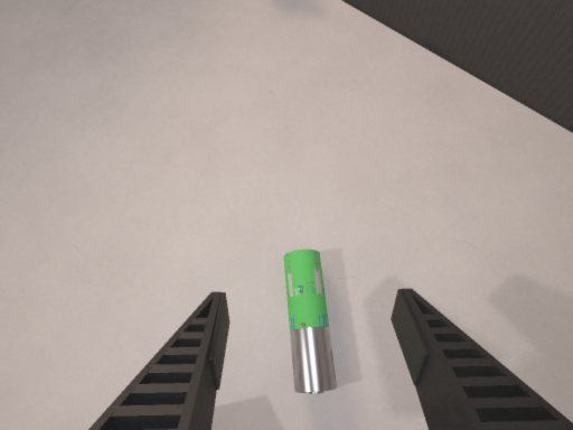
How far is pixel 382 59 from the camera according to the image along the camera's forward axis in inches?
10.31

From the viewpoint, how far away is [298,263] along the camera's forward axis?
7.09 inches

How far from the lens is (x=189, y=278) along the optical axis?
0.20 m

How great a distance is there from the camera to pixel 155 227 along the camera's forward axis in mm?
217

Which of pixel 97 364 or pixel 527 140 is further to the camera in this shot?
pixel 527 140

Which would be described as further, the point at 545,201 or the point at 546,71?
the point at 546,71

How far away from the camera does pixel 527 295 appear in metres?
0.19

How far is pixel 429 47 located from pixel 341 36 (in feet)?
1.37

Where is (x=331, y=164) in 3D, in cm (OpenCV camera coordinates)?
(3.1, -3.5, 22.7)

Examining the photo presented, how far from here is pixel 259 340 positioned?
0.18 meters

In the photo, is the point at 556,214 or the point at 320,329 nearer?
the point at 320,329

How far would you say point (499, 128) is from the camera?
0.754ft

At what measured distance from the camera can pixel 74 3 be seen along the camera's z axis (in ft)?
1.04

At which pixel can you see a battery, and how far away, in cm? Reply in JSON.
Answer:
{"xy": [309, 323], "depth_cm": 16.7}

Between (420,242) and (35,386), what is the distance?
0.23 m

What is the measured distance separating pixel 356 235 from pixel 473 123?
0.392 feet

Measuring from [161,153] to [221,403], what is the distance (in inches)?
6.57

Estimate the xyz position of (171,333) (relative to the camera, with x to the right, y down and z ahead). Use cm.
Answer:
(-6.6, 6.8, 19.0)
